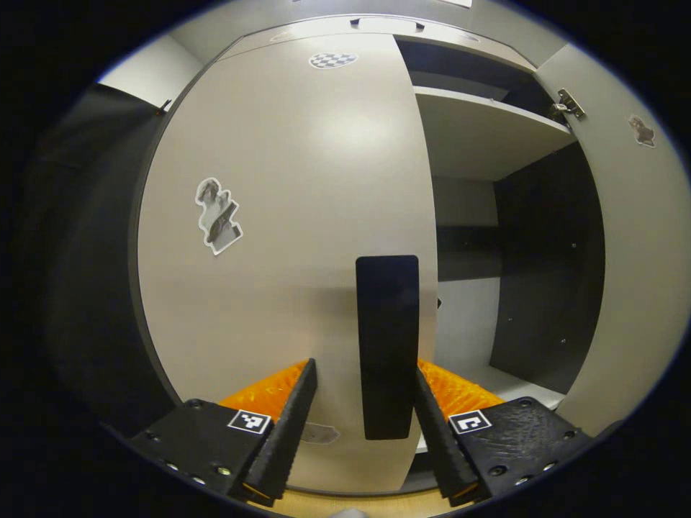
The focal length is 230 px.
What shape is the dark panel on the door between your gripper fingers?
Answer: It is a tall, narrow rectangle with slightly rounded corners.
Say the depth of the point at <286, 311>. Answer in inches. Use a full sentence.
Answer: The distance between the lens and the point at <286, 311> is 5.9in.
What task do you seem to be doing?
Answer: Opening or closing a cabinet door
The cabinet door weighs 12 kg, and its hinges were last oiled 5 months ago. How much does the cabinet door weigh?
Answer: The cabinet door weighs 12 kg.
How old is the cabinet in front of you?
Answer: Can't tell from the photo
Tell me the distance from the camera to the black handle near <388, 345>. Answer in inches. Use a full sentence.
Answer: In camera coordinates, the black handle near <388, 345> has a depth of 4.5in.
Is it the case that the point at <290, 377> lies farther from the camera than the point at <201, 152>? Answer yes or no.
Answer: no
